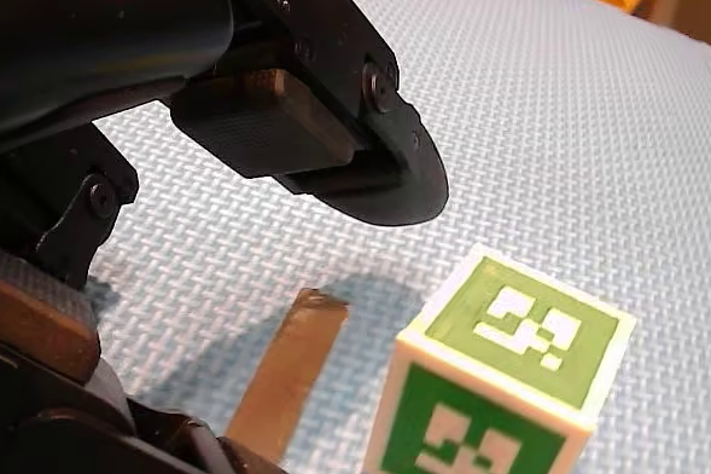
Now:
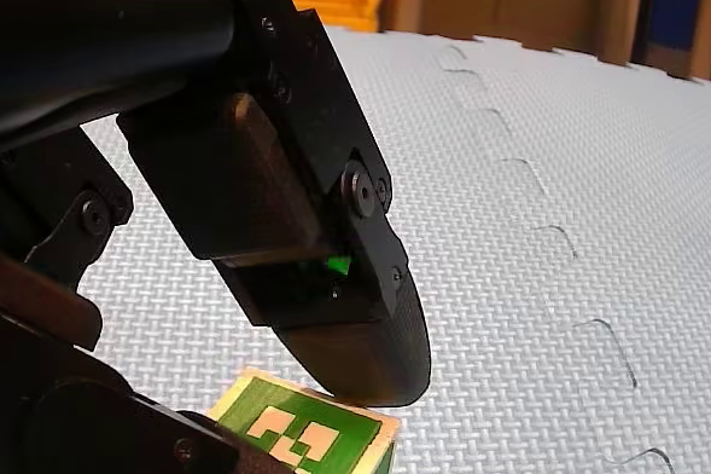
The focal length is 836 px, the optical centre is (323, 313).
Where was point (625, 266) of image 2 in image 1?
out of view
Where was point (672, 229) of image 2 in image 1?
out of view
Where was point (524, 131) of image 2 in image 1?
out of view
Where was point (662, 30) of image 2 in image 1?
out of view
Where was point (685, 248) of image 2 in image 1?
out of view
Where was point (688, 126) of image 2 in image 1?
out of view
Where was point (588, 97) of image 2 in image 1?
out of view
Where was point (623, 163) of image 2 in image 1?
out of view
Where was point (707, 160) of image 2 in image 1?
out of view
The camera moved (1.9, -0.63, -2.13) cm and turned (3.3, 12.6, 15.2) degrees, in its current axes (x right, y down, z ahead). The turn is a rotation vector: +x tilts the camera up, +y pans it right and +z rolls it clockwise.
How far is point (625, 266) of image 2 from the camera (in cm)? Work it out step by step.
Same point in image 1: out of view, so can't triangulate
Depth ≈ 28.2 cm
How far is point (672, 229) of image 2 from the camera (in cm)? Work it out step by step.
Same point in image 1: out of view, so can't triangulate
Depth ≈ 31.1 cm
